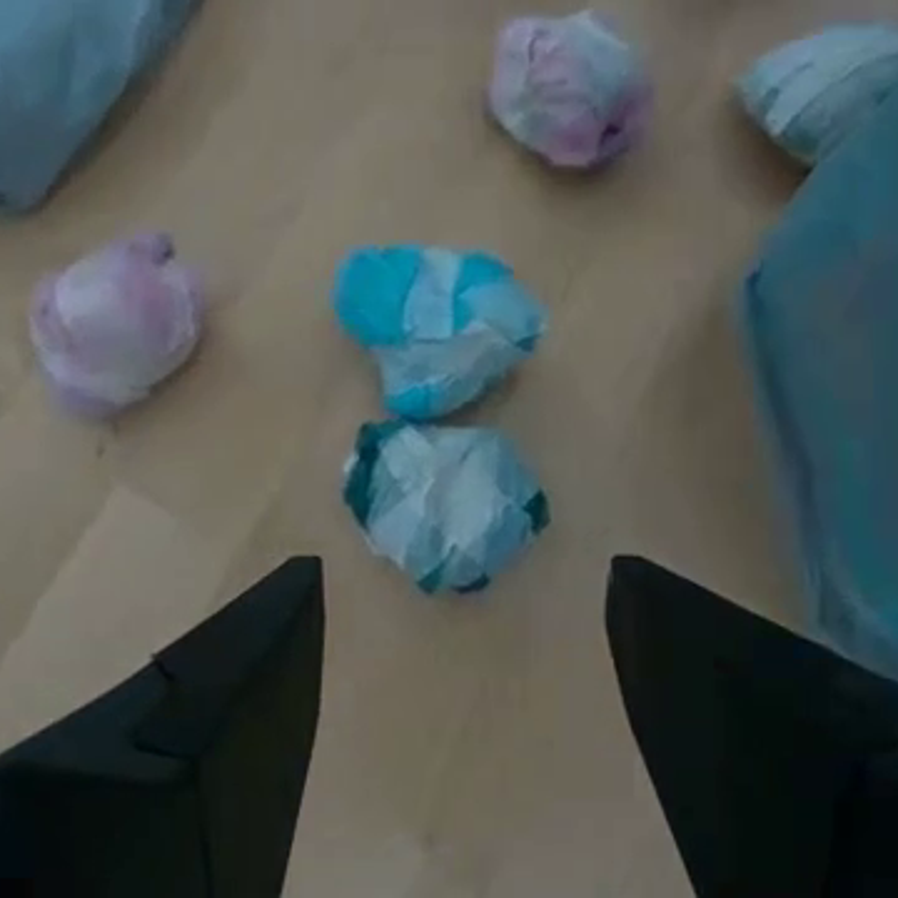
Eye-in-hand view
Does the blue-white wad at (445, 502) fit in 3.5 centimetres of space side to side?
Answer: No.
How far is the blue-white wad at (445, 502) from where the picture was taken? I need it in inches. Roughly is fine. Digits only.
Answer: 8
